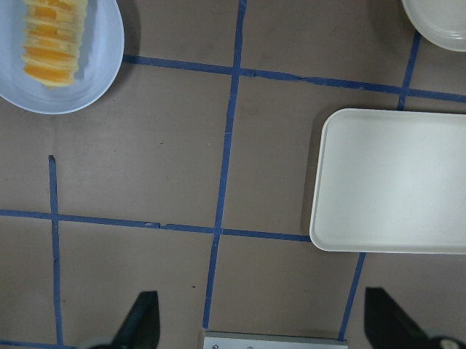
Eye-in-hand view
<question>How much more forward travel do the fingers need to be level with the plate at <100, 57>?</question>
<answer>Roughly 30.8 centimetres ahead of the tips.</answer>
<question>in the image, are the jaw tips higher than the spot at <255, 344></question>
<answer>Yes.</answer>
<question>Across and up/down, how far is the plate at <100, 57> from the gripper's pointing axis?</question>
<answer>Shift 19.0 centimetres to the left and 17.9 centimetres up.</answer>
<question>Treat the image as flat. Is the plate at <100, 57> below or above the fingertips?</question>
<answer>In the image, the plate at <100, 57> is above the fingertips.</answer>
